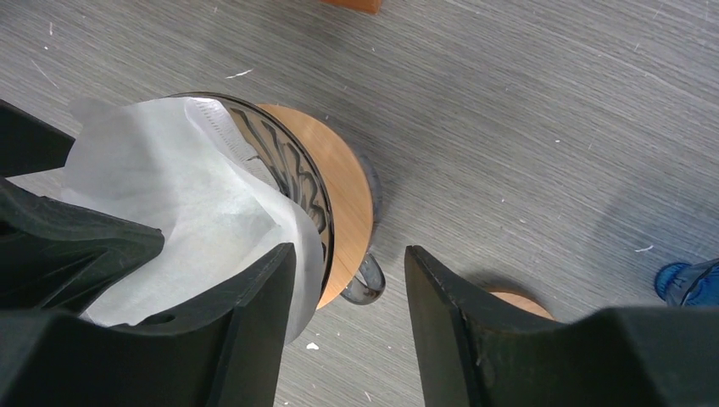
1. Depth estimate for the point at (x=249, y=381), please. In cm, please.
9
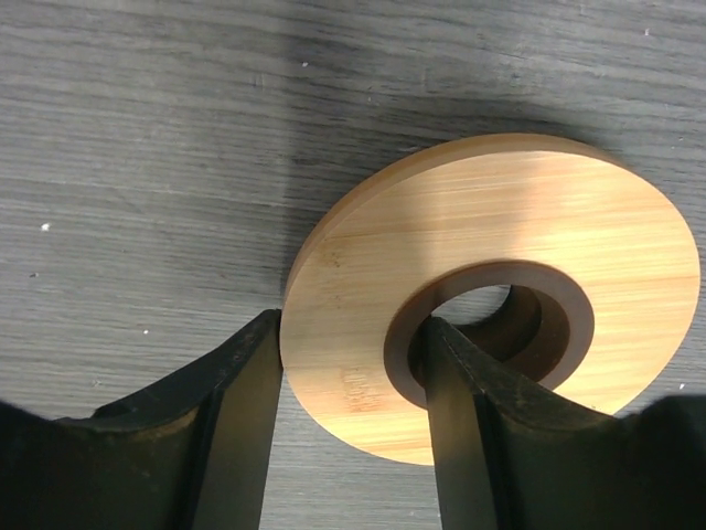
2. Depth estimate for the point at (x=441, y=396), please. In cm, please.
11
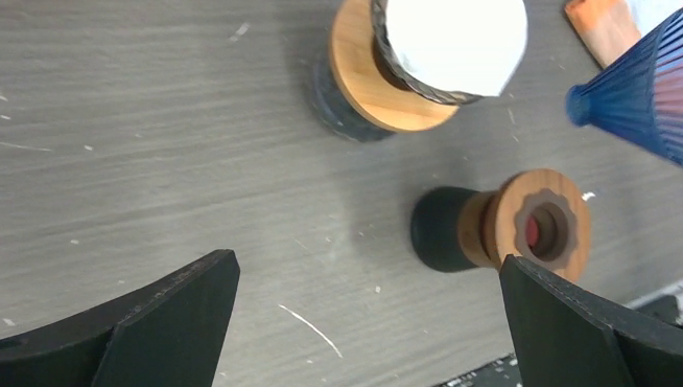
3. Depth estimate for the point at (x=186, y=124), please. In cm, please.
39
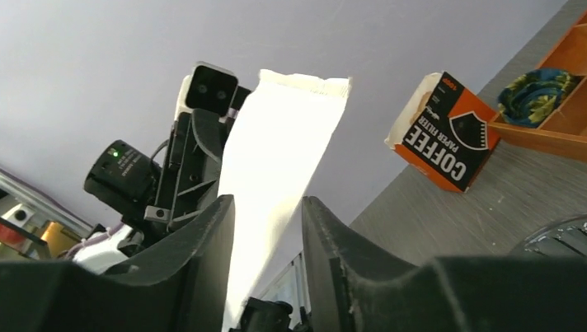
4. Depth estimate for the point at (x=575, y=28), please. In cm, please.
50
